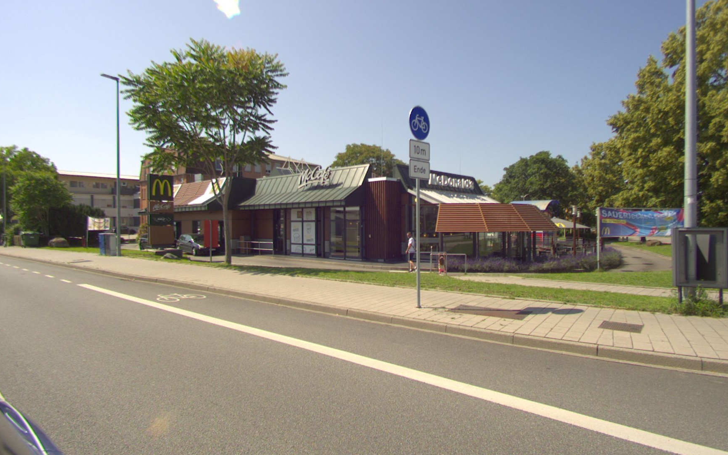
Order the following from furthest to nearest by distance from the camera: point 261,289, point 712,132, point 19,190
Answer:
1. point 19,190
2. point 712,132
3. point 261,289

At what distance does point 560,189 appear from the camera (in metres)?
45.9

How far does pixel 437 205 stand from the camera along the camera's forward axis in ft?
72.4

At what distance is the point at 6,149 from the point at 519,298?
204 ft

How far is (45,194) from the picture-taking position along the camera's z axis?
4020cm

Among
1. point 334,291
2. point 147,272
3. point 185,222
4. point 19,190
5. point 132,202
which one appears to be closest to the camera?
point 334,291

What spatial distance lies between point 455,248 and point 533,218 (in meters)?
5.87

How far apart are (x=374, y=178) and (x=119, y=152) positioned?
47.1 ft

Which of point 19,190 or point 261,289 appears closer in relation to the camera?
point 261,289

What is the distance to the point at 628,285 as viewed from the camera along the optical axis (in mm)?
10327

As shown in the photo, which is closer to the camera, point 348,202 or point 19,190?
point 348,202

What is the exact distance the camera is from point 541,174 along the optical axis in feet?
149

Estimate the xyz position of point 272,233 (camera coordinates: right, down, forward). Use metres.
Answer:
(-6.46, 0.42, 29.47)

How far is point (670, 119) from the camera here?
17.9 metres

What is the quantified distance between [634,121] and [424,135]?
18.3 metres

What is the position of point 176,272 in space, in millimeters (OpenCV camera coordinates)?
(-6368, 1500, 14183)

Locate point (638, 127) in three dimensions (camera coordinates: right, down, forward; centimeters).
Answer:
(1362, -482, 2069)

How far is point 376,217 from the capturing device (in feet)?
75.1

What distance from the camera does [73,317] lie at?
24.3ft

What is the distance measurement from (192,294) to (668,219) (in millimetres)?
15900

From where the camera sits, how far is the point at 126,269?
15529mm

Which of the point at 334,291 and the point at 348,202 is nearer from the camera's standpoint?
the point at 334,291

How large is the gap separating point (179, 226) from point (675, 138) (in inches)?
1334
